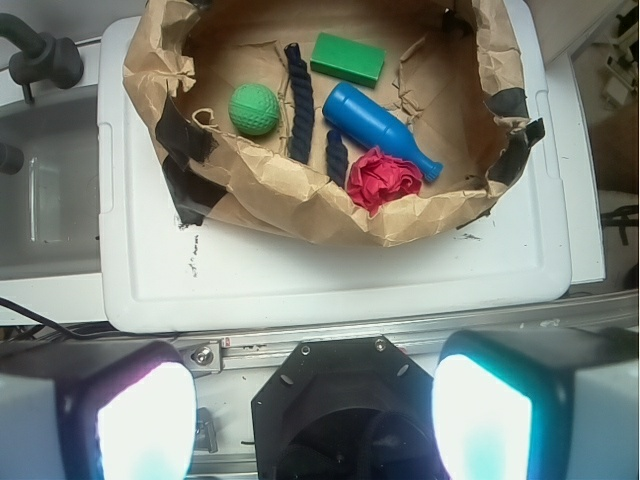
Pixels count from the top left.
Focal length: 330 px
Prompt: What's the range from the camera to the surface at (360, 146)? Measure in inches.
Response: 11.3 inches

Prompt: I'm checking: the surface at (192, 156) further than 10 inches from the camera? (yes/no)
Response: No

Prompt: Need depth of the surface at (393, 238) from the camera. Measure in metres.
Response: 0.190 metres

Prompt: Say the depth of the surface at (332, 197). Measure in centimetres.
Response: 18.0 centimetres

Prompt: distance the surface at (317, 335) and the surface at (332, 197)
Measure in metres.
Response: 0.170 metres

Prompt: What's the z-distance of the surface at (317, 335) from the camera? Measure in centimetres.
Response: 30.9 centimetres

